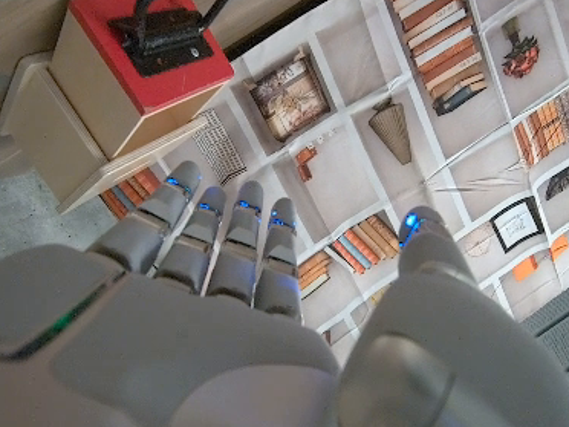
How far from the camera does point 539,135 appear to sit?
0.757 meters

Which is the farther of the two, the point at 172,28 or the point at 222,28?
the point at 222,28

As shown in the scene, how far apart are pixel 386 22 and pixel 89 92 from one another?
578 millimetres

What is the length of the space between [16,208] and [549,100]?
1096mm

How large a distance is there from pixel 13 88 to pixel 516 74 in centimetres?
87.2

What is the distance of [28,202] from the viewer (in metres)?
0.645

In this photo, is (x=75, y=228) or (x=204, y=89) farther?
(x=75, y=228)

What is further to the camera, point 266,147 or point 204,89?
point 266,147

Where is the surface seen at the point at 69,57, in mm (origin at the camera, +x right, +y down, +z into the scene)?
(-178, -119, 285)

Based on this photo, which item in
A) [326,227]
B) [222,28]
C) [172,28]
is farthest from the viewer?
[326,227]

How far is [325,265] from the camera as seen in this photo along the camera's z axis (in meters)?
0.749

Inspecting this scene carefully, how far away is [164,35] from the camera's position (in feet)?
0.929

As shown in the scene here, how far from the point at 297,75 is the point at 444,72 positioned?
0.309m

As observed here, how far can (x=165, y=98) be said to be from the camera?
0.281 metres

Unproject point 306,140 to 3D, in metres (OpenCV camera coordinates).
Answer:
(0.047, -0.141, 0.704)

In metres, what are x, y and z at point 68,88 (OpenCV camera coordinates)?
(-0.193, -0.104, 0.308)

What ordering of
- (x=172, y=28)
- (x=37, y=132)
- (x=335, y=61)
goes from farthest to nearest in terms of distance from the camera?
(x=335, y=61) → (x=37, y=132) → (x=172, y=28)

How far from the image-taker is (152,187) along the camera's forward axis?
646 millimetres

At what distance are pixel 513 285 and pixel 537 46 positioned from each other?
1.668ft

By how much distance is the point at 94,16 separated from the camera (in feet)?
0.850

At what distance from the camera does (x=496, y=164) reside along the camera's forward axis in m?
0.756

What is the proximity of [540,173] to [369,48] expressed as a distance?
491 millimetres

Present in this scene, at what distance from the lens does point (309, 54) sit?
2.178 ft
